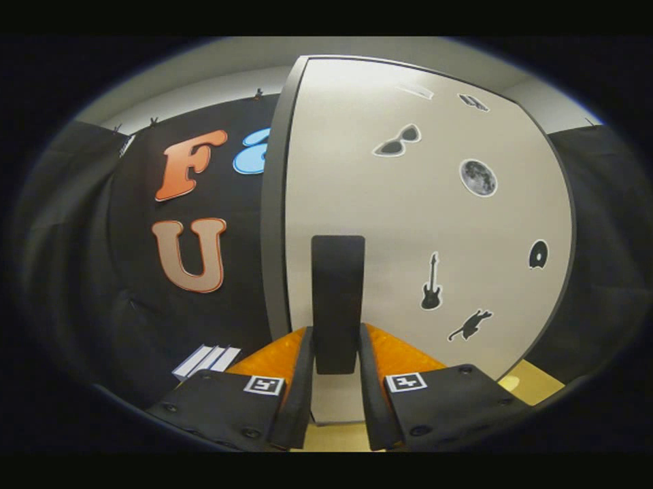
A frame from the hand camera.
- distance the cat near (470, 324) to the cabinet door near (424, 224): 12.5 cm
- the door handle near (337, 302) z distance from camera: 12.8 cm
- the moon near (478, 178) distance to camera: 16.4 cm
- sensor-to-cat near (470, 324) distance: 17.2 cm
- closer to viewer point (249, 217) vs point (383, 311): point (383, 311)
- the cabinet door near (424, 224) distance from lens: 16.7 cm
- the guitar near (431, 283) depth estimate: 17.0 cm
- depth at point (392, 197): 16.5 cm
